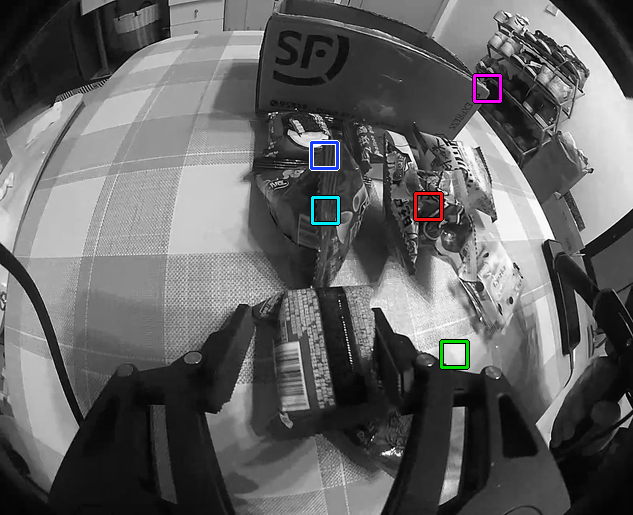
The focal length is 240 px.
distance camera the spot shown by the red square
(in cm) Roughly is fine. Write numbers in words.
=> thirteen centimetres
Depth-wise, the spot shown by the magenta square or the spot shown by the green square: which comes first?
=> the spot shown by the green square
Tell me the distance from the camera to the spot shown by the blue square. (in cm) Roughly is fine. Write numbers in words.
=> ten centimetres
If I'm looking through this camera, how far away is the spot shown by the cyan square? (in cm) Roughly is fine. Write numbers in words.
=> eleven centimetres
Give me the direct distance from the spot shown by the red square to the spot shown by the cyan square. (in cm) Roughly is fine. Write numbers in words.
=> six centimetres
